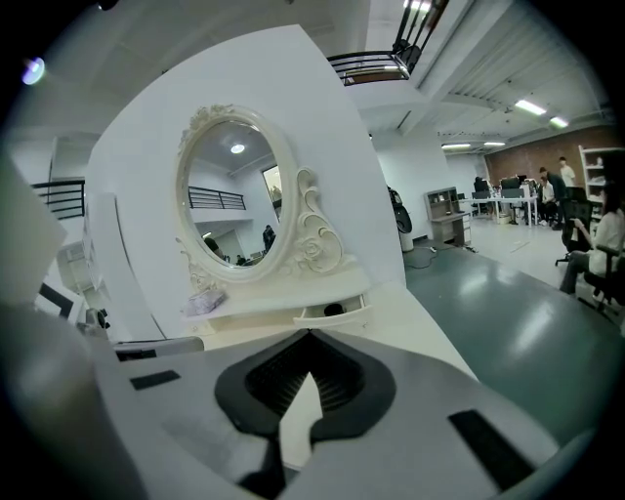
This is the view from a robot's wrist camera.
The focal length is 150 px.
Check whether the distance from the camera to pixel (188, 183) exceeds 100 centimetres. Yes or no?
No
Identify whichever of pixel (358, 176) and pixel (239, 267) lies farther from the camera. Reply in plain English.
Looking at pixel (358, 176) and pixel (239, 267), the one further back is pixel (239, 267).
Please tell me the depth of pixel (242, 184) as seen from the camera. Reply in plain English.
Judging by eye, pixel (242, 184) is 44.9 centimetres from the camera.
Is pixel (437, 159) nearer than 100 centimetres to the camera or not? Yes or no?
No
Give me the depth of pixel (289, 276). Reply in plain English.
Pixel (289, 276) sits 47.4 centimetres from the camera.
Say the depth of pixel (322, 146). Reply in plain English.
Pixel (322, 146) is at a depth of 37.9 centimetres.
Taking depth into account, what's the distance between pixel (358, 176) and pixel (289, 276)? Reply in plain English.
Straight-line distance, pixel (358, 176) to pixel (289, 276): 37.9 centimetres.
